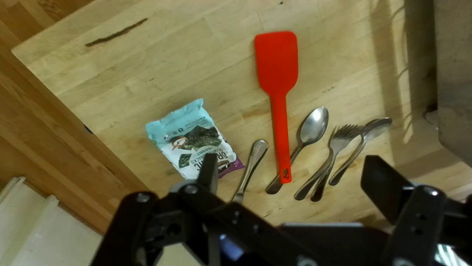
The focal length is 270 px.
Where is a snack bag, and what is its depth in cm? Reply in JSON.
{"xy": [195, 138], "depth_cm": 37.4}
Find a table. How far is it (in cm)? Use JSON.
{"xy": [184, 66], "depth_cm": 35.4}
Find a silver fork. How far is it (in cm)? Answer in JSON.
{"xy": [340, 140], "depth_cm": 45.3}
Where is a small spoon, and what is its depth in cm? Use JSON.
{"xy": [368, 134], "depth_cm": 44.9}
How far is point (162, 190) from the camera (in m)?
0.473
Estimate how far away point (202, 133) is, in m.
0.368
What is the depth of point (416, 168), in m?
0.526
